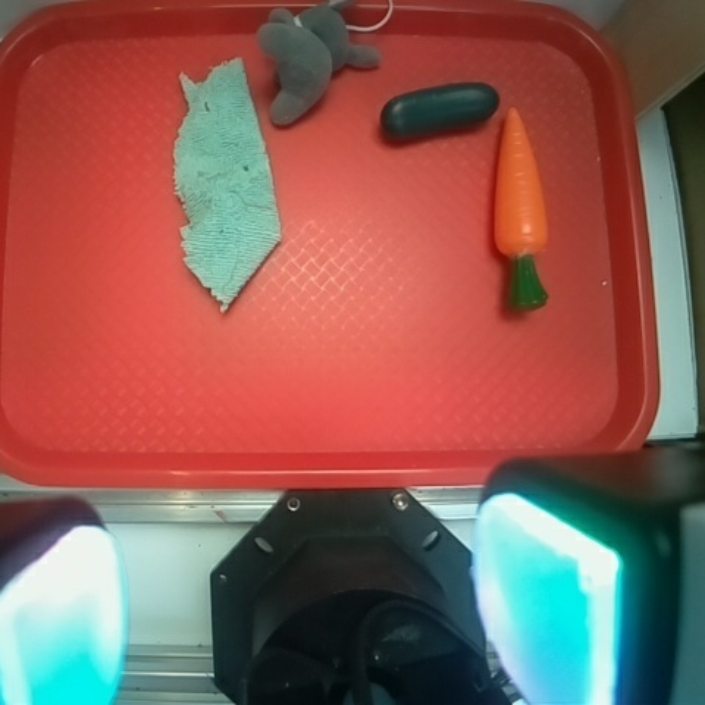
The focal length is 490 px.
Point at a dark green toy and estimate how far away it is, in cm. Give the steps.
Pixel: (438, 112)
Edge pixels: (380, 123), (498, 96)
Size in the image = √((498 − 380)² + (123 − 96)²) = 121 px
True size ≈ 7.1 cm
Depth = focal length × true size / size in the image = 490 × 7.1 / 121 = 28.8 cm
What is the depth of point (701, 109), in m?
0.277
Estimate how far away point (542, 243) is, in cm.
26.9
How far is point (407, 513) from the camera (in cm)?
25.8
